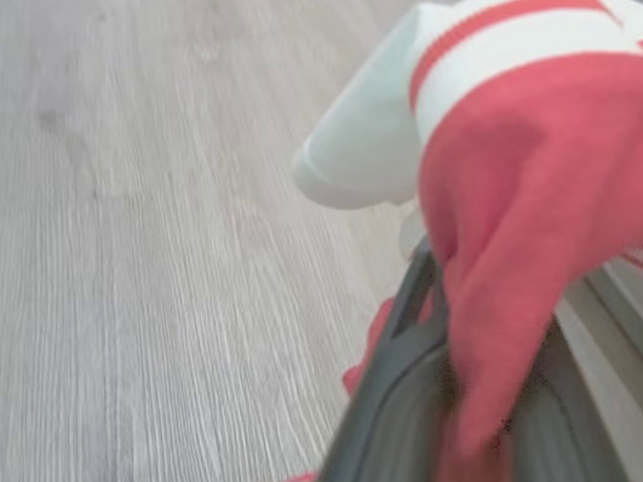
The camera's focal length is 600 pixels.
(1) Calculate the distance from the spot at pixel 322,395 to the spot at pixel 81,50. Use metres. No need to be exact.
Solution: 0.66 m
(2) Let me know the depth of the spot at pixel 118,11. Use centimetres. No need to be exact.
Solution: 103 cm
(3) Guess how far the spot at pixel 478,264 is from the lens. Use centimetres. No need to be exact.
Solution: 8 cm
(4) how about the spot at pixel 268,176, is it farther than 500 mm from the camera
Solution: yes
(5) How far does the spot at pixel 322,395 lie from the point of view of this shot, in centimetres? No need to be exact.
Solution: 60 cm
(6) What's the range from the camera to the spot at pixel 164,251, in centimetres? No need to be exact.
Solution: 71 cm
